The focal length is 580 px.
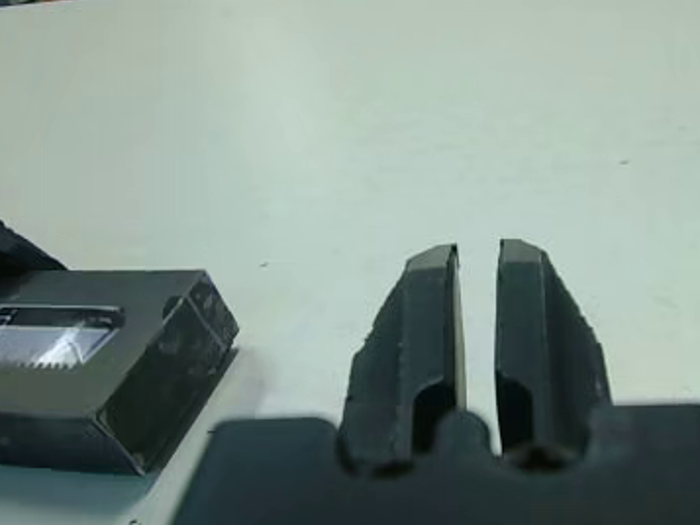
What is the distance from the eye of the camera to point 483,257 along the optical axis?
203 mm

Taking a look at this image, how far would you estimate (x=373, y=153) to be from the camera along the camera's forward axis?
0.291m

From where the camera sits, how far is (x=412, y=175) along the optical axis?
0.264 meters

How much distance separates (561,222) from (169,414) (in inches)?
5.61

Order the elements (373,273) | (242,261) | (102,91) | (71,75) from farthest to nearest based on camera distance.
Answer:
(71,75) > (102,91) > (242,261) > (373,273)

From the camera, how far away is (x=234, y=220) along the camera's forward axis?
271 mm

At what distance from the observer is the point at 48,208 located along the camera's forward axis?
1.073ft

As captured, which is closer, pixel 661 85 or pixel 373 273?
pixel 373 273

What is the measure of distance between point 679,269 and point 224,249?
0.574 feet

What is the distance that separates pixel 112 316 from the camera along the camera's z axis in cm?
18.2

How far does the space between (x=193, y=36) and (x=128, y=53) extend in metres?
0.055

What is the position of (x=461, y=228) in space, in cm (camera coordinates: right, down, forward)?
(4.2, -1.3, 22.1)

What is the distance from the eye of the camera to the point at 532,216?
0.705 ft

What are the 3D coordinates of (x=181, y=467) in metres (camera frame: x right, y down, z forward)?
(-0.044, 0.055, 0.167)

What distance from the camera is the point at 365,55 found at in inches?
16.47

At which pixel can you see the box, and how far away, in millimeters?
[153,384], 171 millimeters

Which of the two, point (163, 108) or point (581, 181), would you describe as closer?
point (581, 181)

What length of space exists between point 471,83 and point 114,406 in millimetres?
258
